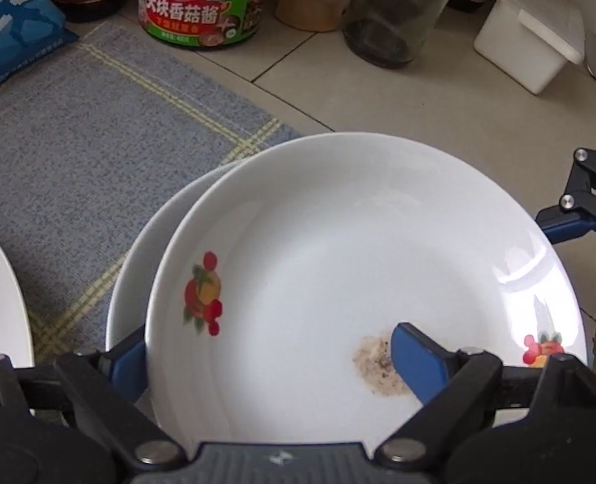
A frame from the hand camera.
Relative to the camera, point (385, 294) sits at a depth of 0.178 m.
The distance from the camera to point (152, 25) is 0.256 m.
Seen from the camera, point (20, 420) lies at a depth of 0.060 m.
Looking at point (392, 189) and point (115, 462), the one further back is point (392, 189).
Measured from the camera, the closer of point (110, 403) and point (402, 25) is point (110, 403).
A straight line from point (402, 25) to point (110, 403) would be 0.307 m long.
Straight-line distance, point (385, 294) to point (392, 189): 0.047 m.
